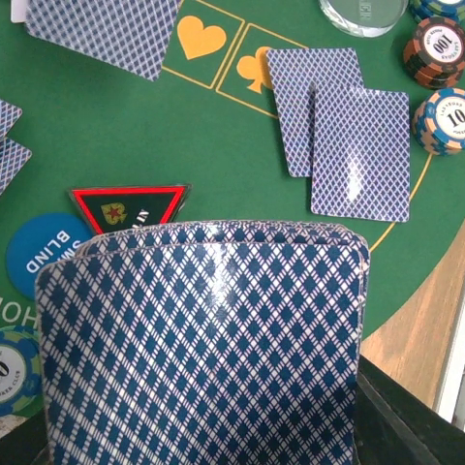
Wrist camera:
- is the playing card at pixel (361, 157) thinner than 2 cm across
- No.
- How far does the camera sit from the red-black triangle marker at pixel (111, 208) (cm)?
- 20.4 cm or so.
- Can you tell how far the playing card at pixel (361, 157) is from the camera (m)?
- 0.230 m.
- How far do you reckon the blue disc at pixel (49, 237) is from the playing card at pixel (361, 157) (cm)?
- Best guess: 18.6 cm.
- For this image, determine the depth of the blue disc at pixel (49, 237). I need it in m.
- Its depth is about 0.204 m.
